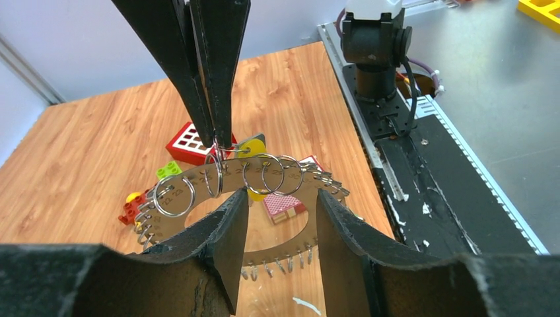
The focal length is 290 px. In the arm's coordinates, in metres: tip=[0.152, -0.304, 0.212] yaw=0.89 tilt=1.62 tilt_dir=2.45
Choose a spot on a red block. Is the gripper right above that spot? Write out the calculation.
Red block: at (185, 148)
Going straight down, the gripper lands at: (303, 241)
Gap right in the image ≈ -0.201 m
Gap up in the image ≈ 0.231 m
Image right, in the arm's axes = (cos(yaw), sin(yaw)) = (cos(0.89), sin(0.89)) = (0.629, 0.777)
Image up, in the arm's axes = (-sin(yaw), cos(yaw)) = (-0.777, 0.629)
Move = gap right × image right + gap up × image up = -0.201 × (0.629, 0.777) + 0.231 × (-0.777, 0.629) = (-0.306, -0.011) m
Goal = tip + move = (0.152, -0.304) + (-0.306, -0.011) = (-0.154, -0.315) m
Distance to move = √((-0.306)² + (-0.011)²) = 0.306 m
Lined up (within 0.02 m)? 0.306 ≥ 0.02, so no
